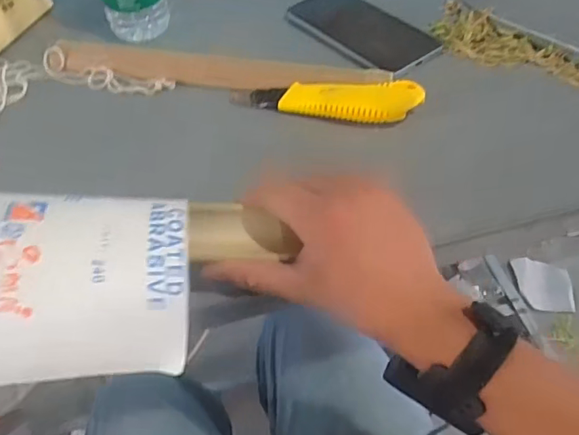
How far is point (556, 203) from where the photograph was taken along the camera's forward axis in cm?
37.1

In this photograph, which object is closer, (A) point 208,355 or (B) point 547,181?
(B) point 547,181

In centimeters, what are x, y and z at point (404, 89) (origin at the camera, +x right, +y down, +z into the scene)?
(9.5, -10.5, 42.9)

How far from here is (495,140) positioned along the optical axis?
1.400 feet

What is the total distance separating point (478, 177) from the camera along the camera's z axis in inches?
15.69

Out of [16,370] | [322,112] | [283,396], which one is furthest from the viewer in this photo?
[283,396]

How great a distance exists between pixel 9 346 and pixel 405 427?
399mm

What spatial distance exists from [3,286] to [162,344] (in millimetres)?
82

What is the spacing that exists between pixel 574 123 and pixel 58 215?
1.286 feet

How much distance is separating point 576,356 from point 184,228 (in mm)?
1137

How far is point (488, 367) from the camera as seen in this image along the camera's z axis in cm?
28.5

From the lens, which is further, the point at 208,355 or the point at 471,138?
the point at 208,355

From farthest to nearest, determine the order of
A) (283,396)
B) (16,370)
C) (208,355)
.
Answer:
(208,355) > (283,396) > (16,370)

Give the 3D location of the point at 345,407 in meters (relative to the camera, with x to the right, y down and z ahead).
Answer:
(0.058, 0.197, 0.542)

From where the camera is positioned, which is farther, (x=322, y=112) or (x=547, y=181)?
(x=322, y=112)

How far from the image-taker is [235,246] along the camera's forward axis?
1.090ft

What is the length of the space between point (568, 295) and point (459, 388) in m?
1.103

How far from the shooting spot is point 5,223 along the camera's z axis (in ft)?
0.879

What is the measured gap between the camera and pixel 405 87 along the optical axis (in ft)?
1.411

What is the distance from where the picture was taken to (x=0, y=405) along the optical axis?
50.3cm

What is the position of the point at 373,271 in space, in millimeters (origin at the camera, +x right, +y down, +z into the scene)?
(47, 31, 294)

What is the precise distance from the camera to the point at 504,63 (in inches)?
18.78

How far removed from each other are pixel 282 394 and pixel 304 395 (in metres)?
0.041
